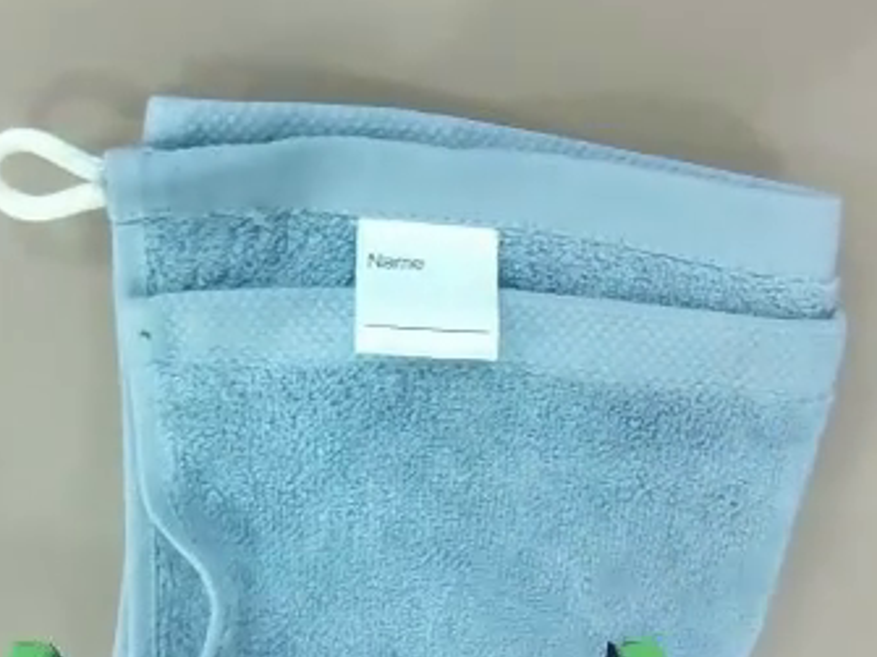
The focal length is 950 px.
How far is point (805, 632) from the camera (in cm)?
24.8
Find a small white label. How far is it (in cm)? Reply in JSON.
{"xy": [425, 281], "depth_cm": 20.2}
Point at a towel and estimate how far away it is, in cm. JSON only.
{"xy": [391, 556], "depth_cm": 22.1}
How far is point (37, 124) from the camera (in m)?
0.218
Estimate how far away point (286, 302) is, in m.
0.203
